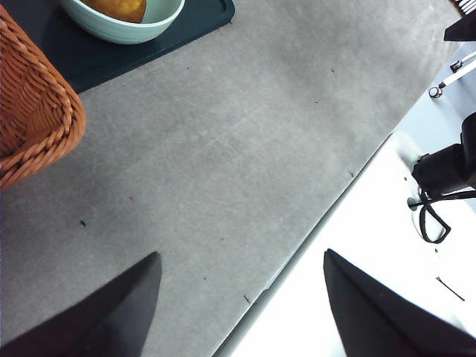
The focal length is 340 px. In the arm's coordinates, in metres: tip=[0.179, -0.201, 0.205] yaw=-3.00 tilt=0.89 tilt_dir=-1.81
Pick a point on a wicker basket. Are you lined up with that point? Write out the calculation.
Wicker basket: at (42, 111)
Going straight down, the gripper lands at: (150, 306)
Offset right in the picture ≈ -0.102 m
Offset up in the picture ≈ 0.126 m
Picture right, in the arm's axes = (cos(yaw), sin(yaw)) = (cos(-3.00), sin(-3.00)) = (-0.990, -0.141)
Picture up, in the arm's axes = (-sin(yaw), cos(yaw)) = (0.141, -0.990)
Move = offset right × picture right + offset up × picture up = -0.102 × (-0.990, -0.141) + 0.126 × (0.141, -0.990) = (0.119, -0.110) m
Target = tip + move = (0.179, -0.201) + (0.119, -0.110) = (0.298, -0.311) m
Length of the move = √(0.119² + (-0.110)²) = 0.162 m
Lined up (within 0.02 m)? 0.162 ≥ 0.02, so no
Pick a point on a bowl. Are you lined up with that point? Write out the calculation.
Bowl: at (161, 14)
Going straight down, the gripper lands at: (150, 306)
Offset right in the picture ≈ -0.030 m, after correcting for the viewing angle (in raw pixels, the point is right of the landing spot)
Offset up in the picture ≈ 0.267 m
Picture right, in the arm's axes = (cos(yaw), sin(yaw)) = (cos(-3.00), sin(-3.00)) = (-0.990, -0.141)
Picture up, in the arm's axes = (-sin(yaw), cos(yaw)) = (0.141, -0.990)
Move = offset right × picture right + offset up × picture up = -0.030 × (-0.990, -0.141) + 0.267 × (0.141, -0.990) = (0.067, -0.260) m
Target = tip + move = (0.179, -0.201) + (0.067, -0.260) = (0.246, -0.461) m
Length of the move = √(0.067² + (-0.260)²) = 0.268 m
Lined up (within 0.02 m)? 0.268 ≥ 0.02, so no
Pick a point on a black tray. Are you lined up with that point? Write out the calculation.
Black tray: at (86, 59)
Going straight down, the gripper lands at: (150, 306)
Offset right in the picture ≈ -0.087 m
Offset up in the picture ≈ 0.213 m
Picture right, in the arm's axes = (cos(yaw), sin(yaw)) = (cos(-3.00), sin(-3.00)) = (-0.990, -0.141)
Picture up, in the arm's axes = (-sin(yaw), cos(yaw)) = (0.141, -0.990)
Move = offset right × picture right + offset up × picture up = -0.087 × (-0.990, -0.141) + 0.213 × (0.141, -0.990) = (0.116, -0.199) m
Target = tip + move = (0.179, -0.201) + (0.116, -0.199) = (0.295, -0.400) m
Length of the move = √(0.116² + (-0.199)²) = 0.230 m
Lined up (within 0.02 m)? 0.230 ≥ 0.02, so no
